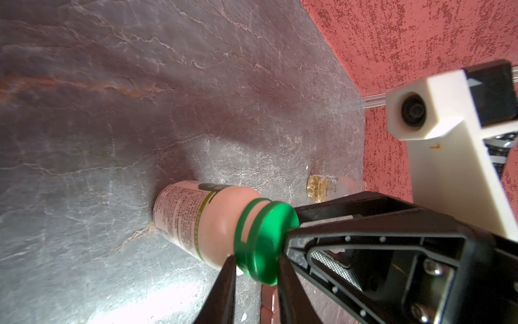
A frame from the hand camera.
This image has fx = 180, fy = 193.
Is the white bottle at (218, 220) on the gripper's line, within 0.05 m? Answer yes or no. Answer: Yes.
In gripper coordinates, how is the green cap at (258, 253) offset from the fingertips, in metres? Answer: Right: 0.001 m; up: 0.010 m; back: 0.001 m.
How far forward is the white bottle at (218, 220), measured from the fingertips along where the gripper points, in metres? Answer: ~0.019 m.
